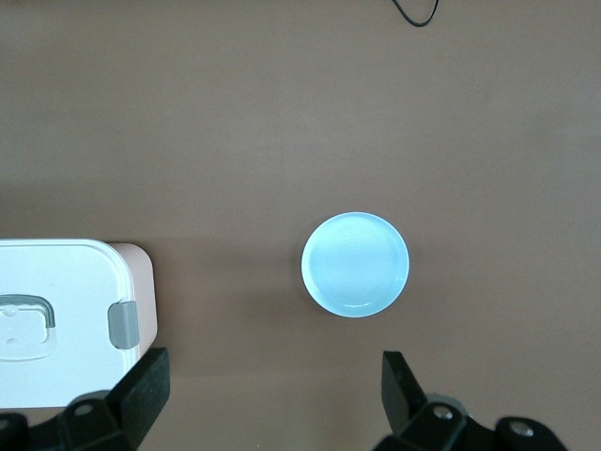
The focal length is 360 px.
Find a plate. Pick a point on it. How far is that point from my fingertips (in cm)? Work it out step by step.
Where the fingertips would meet: pixel (278, 359), depth: about 16.4 cm
Plate: pixel (355, 256), depth: about 63.6 cm
Forward = object depth - fingertip depth = 63.6 - 16.4 = 47.2 cm
Right of the fingertips: about 10.3 cm
Down from the fingertips: about -0.9 cm
Distance = sqrt(forward^2 + right^2 + down^2) = sqrt(47.2^2 + 10.3^2 + (-0.9)^2) = 48.3 cm
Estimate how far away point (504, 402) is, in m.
0.67
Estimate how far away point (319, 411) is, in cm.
67.7
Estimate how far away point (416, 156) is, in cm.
62.2
